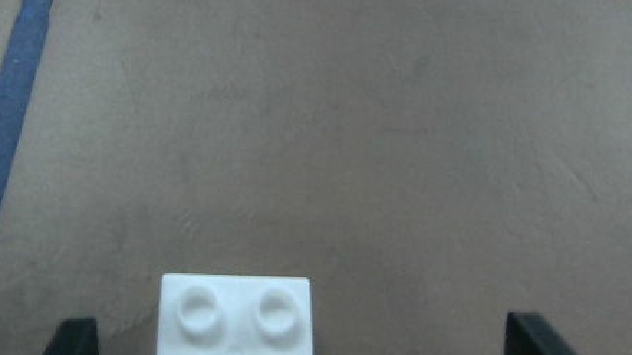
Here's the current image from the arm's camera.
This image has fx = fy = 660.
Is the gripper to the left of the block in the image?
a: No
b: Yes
a: No
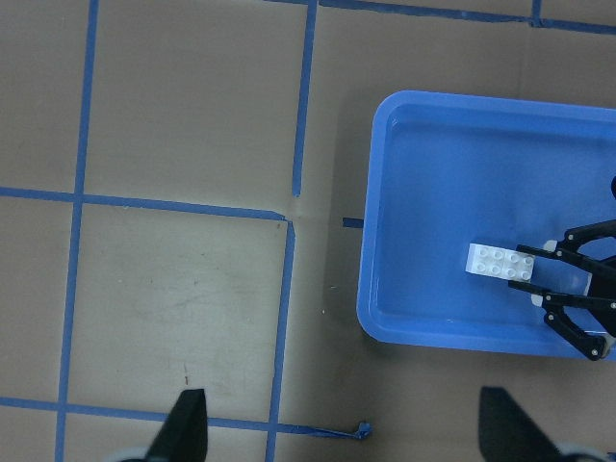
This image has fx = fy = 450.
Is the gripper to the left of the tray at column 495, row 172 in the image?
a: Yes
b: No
a: Yes
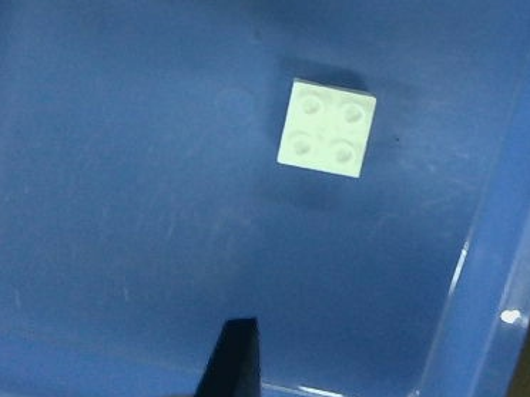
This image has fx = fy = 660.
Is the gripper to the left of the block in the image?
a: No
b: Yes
a: No
